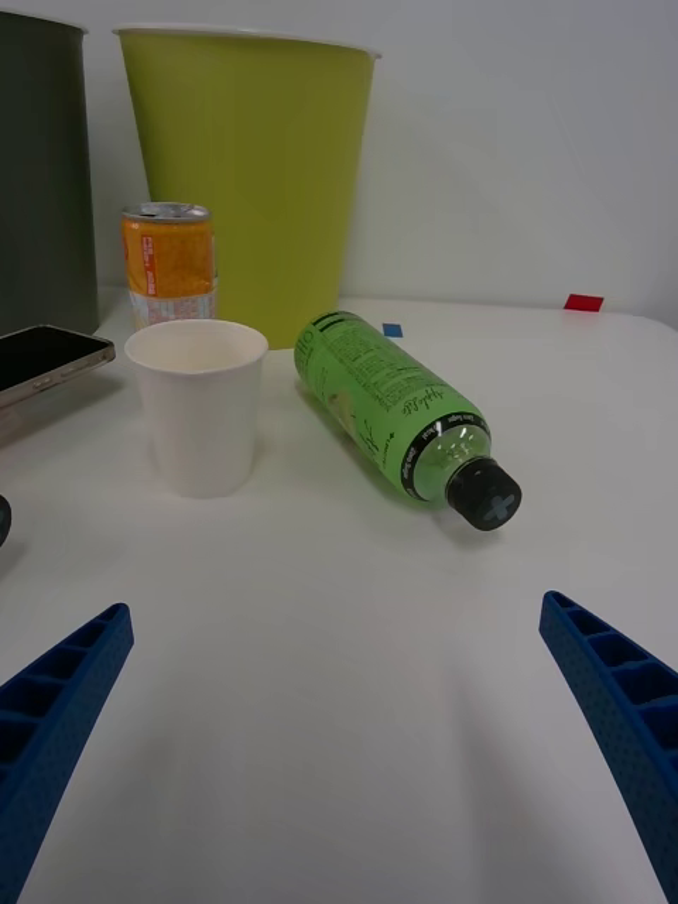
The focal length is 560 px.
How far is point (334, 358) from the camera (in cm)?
35.8
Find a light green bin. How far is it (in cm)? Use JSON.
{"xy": [247, 184], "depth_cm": 41.1}
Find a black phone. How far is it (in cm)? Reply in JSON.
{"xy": [44, 362], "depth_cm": 35.2}
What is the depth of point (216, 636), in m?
0.234
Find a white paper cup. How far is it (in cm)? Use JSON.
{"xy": [198, 401], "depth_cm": 26.8}
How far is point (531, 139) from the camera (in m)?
0.560
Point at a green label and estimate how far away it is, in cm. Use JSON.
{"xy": [390, 399], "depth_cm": 30.6}
